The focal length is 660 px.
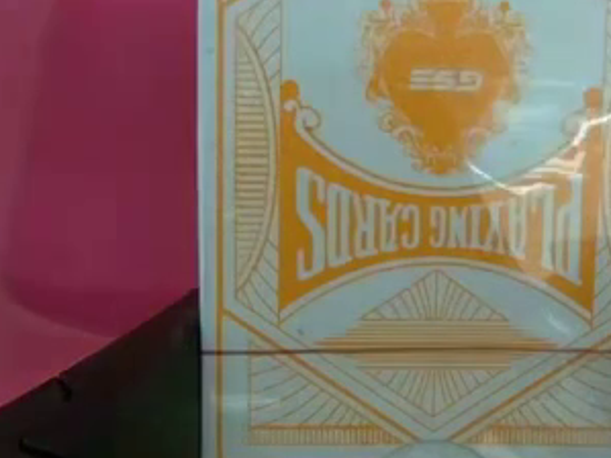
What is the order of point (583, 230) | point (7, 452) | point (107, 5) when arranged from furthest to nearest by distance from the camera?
1. point (107, 5)
2. point (583, 230)
3. point (7, 452)

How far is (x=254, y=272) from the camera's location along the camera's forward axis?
0.09 metres

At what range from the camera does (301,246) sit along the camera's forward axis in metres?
0.09

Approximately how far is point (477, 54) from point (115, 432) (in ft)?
0.20

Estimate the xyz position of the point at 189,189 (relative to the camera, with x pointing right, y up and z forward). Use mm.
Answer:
(-30, 11, 177)

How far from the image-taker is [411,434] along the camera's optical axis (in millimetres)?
92

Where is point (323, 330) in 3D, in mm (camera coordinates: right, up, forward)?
(3, -14, 91)

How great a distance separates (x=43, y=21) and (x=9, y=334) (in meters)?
0.08

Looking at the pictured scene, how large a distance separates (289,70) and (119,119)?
0.10 metres

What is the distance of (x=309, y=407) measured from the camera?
0.305ft

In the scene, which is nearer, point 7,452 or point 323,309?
point 7,452

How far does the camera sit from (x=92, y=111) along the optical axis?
178 mm

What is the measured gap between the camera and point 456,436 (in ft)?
0.30

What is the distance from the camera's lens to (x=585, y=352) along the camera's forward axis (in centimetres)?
8.9

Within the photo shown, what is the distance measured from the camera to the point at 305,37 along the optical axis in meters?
0.09

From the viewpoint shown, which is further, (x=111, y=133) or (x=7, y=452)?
(x=111, y=133)

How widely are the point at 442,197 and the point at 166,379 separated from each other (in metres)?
0.04
